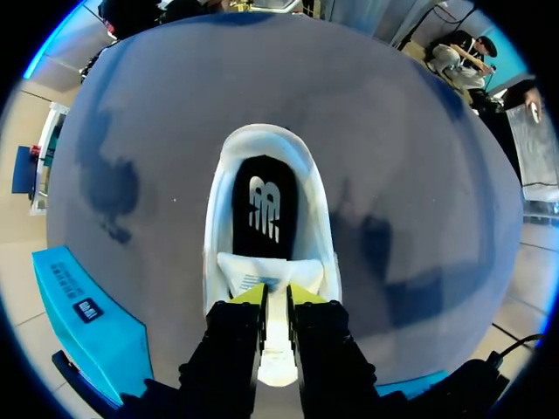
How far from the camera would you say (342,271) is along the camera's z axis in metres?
0.206

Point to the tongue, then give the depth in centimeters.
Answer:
[262, 273], 11.3 centimeters

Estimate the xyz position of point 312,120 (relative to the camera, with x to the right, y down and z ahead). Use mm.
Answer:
(42, -114, 202)

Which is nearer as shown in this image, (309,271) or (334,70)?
(309,271)

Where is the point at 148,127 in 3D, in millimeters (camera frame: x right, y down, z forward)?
(-200, -133, 212)

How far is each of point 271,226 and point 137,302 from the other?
280 millimetres

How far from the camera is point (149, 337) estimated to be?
22.4 centimetres

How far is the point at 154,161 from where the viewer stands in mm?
212

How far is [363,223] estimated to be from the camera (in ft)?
0.667

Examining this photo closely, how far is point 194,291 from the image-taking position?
215 millimetres

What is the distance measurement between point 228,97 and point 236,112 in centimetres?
3.0

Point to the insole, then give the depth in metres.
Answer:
(265, 205), 0.166 metres

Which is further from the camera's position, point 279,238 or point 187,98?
point 187,98

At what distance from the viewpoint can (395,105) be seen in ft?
0.642

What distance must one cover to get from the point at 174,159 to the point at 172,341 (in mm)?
295

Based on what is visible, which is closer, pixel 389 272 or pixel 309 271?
pixel 309 271

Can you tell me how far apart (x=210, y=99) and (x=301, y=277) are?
0.799ft

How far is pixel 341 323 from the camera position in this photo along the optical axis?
0.219ft

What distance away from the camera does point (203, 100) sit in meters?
0.207
